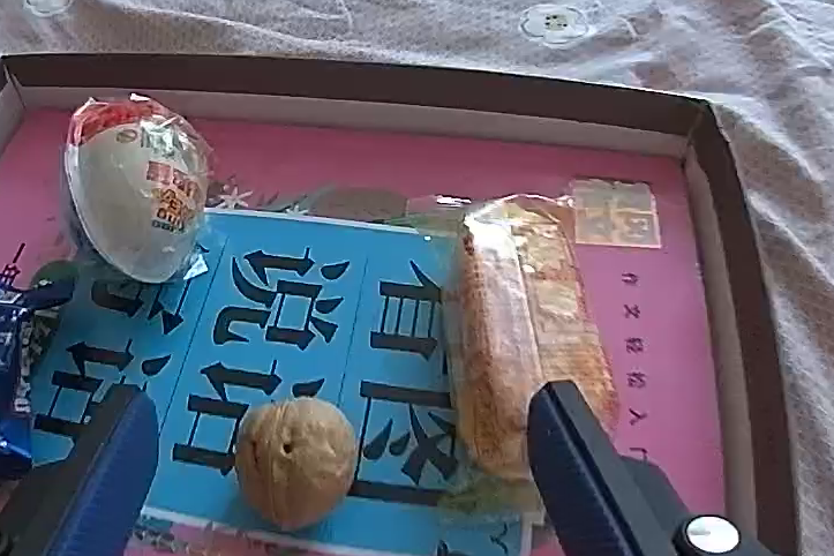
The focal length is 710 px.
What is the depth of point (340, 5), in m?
0.34
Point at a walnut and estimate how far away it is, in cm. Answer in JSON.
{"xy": [293, 461], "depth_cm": 16.9}
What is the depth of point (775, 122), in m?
0.28
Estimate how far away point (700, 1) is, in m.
0.33
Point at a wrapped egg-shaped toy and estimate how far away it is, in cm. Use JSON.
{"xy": [136, 190], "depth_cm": 21.4}
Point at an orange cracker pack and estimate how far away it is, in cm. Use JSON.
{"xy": [521, 328], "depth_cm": 18.9}
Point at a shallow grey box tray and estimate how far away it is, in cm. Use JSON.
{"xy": [734, 237], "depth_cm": 21.6}
